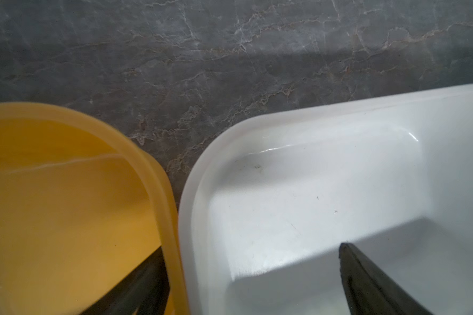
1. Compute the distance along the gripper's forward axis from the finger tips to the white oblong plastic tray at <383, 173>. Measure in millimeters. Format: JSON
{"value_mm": 90}
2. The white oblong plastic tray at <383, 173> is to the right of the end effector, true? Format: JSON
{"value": true}
